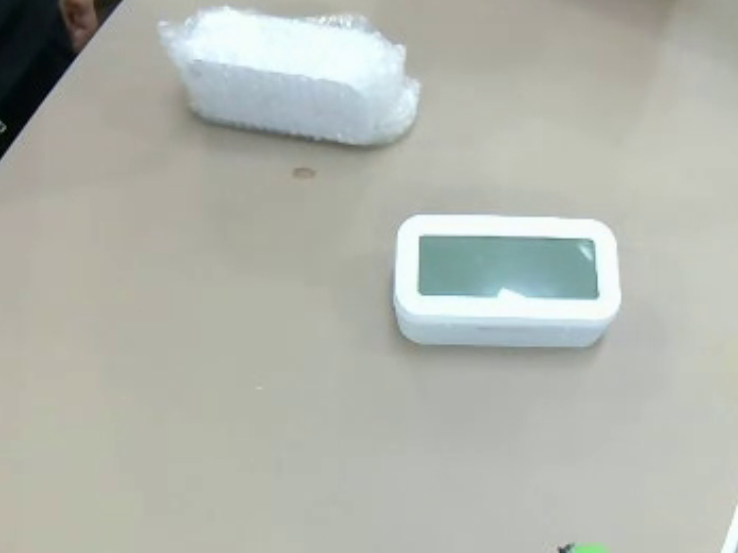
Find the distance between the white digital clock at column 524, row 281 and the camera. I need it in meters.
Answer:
roughly 0.442 meters
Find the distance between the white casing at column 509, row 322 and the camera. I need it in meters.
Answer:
roughly 0.440 meters
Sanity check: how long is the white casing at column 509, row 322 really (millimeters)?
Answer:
roughly 136 millimeters
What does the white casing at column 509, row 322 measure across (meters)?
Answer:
roughly 0.078 meters
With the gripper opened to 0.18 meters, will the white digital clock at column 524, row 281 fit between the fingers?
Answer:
yes
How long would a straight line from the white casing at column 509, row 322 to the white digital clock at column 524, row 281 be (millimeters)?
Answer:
roughly 26 millimeters
